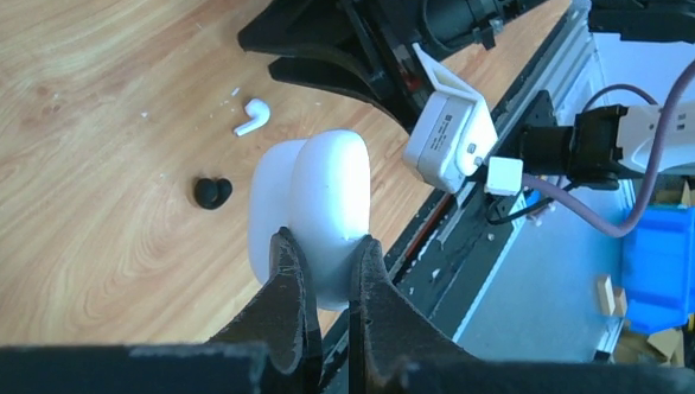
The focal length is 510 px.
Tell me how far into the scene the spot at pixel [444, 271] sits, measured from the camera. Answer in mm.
564 millimetres
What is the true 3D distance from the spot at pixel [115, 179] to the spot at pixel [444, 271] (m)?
0.366 metres
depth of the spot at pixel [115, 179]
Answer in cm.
31.0 centimetres
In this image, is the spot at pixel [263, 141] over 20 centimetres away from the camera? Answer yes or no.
yes
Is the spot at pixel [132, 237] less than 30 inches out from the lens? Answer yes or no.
yes
